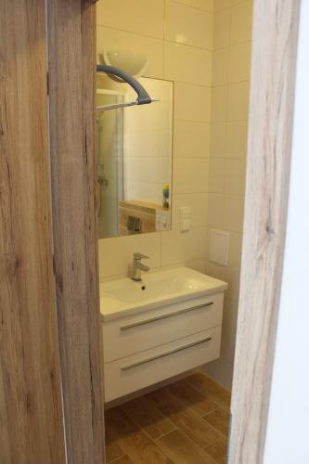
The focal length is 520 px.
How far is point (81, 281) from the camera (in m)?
2.038
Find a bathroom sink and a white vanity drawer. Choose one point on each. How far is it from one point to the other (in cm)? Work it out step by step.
Bathroom sink: at (154, 290), depth ~ 292.8 cm
White vanity drawer: at (160, 326), depth ~ 266.7 cm
Difference across the image ~ 15.5 cm
Depth difference = 292.8 - 266.7 = 26.1 cm
Distance = sqrt(difference across the image**2 + depth difference**2) = sqrt(15.5**2 + 26.1**2) = 30.4 cm
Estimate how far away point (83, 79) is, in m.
1.919
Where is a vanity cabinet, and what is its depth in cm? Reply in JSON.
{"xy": [160, 343], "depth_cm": 268.6}
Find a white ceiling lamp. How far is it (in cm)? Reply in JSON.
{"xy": [126, 61], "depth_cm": 270.5}
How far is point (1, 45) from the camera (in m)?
1.794
